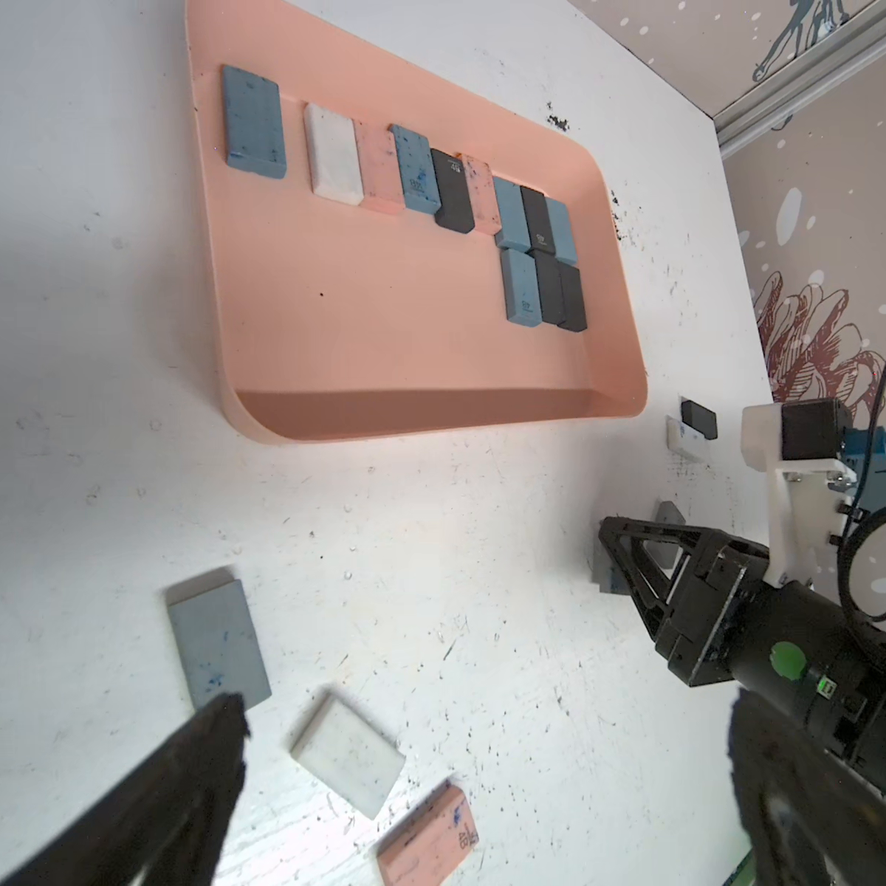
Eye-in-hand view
Q1. If the gripper were directly over the grey-blue eraser seen at [252, 94] but should be over the black eraser seen at [454, 213], which way should it shift to correct the error, right or left?
A1. Right

Q2. Suppose the picture is rotated 270 degrees clockwise. Is the grey-blue eraser seen at [252, 94] then in the top or bottom half?
A2. Bottom

